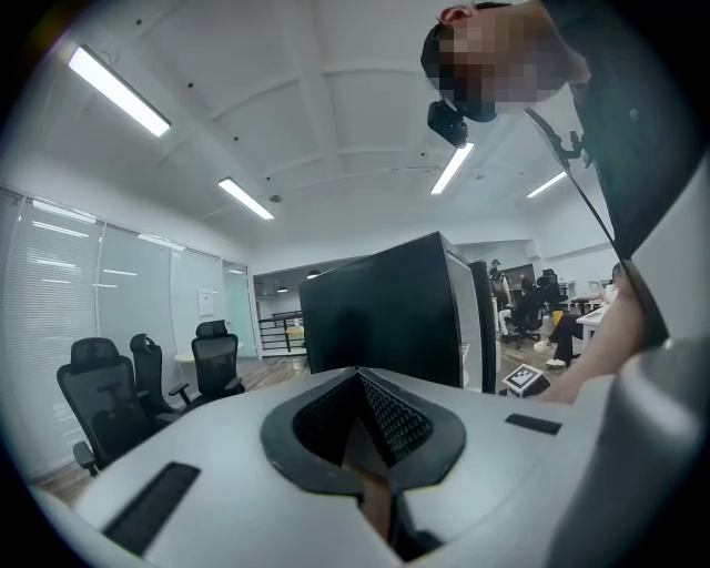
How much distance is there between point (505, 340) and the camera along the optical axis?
2421 mm

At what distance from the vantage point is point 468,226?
3.524 meters

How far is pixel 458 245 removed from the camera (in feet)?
11.871

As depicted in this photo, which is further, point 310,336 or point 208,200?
point 208,200

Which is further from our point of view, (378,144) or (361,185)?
(361,185)

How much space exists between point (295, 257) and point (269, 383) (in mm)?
2659

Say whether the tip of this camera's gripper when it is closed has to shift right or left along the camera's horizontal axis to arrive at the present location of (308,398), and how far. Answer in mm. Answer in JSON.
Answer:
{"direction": "left", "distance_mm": 30}

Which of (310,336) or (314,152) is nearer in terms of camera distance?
(310,336)

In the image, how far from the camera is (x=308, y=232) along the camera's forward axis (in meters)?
3.738

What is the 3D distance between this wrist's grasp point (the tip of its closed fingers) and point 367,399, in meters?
0.023

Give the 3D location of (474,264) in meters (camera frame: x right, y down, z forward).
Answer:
(0.386, -0.076, 0.476)

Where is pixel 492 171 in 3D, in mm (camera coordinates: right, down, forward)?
(3006, -2567, 2640)

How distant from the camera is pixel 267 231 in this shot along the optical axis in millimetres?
3828

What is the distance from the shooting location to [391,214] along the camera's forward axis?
11.847ft

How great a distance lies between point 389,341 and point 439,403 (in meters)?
0.180

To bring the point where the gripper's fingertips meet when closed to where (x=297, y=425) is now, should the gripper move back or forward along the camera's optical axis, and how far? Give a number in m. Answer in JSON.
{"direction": "back", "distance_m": 0.054}

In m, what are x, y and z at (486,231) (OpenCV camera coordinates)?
(3.298, -1.425, 3.483)

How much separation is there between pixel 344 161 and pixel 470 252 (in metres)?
3.808

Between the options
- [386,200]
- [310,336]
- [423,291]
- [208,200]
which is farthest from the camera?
[386,200]

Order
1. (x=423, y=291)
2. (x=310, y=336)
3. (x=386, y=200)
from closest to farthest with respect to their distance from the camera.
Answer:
1. (x=423, y=291)
2. (x=310, y=336)
3. (x=386, y=200)

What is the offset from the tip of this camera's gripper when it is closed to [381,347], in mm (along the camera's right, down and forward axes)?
(32, 39, 140)

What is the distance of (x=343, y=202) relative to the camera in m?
3.678

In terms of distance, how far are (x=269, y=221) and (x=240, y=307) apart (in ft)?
7.290

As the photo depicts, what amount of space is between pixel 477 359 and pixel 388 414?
571 mm

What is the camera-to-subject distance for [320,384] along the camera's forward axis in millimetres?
85

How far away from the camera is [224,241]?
3.053m
